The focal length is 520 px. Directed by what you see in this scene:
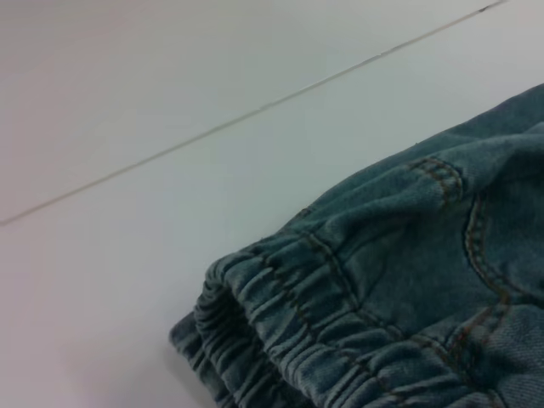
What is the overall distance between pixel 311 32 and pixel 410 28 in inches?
3.45

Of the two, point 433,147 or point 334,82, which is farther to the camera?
point 334,82

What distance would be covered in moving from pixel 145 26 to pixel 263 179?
28.5 centimetres

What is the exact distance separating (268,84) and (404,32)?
5.46 inches

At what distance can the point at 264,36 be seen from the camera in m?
0.48

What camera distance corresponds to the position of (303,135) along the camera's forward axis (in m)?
0.36

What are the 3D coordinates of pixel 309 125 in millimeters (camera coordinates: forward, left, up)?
(366, -31, 57)

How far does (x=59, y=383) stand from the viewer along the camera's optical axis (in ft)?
0.78

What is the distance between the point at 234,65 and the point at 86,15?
0.22 m

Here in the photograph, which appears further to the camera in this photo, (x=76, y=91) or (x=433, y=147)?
(x=76, y=91)

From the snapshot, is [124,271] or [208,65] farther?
[208,65]

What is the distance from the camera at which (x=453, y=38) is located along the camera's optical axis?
44.0 centimetres

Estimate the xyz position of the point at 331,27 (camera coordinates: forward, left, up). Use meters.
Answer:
(0.480, -0.060, 0.165)

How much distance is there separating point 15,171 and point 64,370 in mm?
173

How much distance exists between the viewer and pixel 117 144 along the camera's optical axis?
1.218 ft

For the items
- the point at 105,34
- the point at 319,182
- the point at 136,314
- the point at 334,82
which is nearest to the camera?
the point at 136,314

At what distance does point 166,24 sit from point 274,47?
132 mm

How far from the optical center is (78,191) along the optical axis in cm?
33.5

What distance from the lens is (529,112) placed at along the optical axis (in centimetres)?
34.3

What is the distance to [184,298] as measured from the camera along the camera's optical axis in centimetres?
26.3

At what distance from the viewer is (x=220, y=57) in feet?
1.50

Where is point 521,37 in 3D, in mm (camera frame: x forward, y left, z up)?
(431, -210, 139)

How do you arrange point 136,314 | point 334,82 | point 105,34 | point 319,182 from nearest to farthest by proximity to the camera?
1. point 136,314
2. point 319,182
3. point 334,82
4. point 105,34
